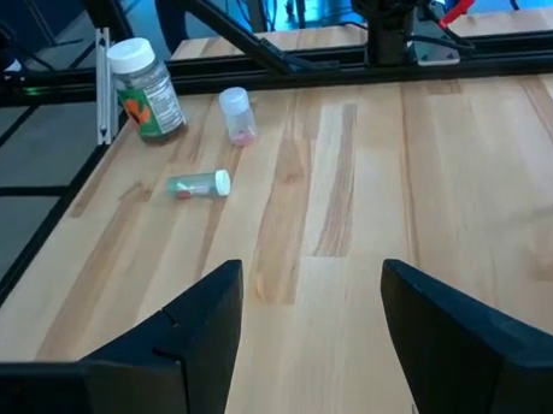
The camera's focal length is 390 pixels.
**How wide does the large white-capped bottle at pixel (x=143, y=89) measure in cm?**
6.3 centimeters

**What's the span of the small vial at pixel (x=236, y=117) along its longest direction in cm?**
6.4 centimeters

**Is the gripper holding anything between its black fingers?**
No, there is nothing between the fingers.

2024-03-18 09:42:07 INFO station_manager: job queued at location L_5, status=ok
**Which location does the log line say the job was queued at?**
L_5

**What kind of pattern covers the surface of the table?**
Wood grain in strips

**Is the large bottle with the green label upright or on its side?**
The large bottle is standing upright.

